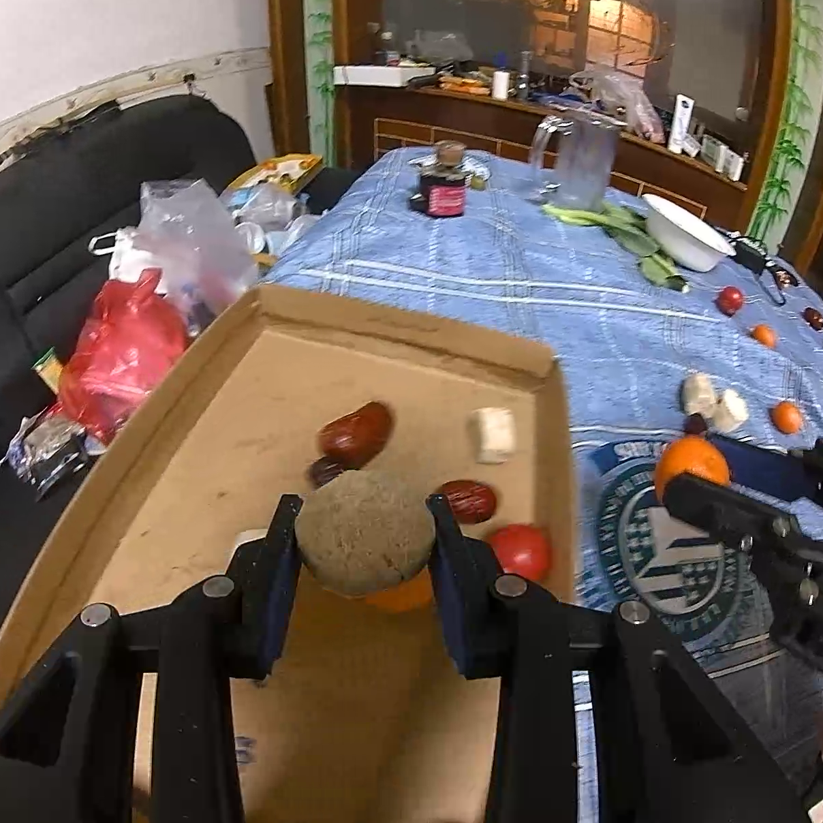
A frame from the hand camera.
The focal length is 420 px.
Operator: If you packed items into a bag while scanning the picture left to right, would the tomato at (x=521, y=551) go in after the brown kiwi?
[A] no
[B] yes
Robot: B
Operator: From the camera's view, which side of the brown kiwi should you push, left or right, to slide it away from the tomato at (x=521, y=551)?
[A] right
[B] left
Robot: A
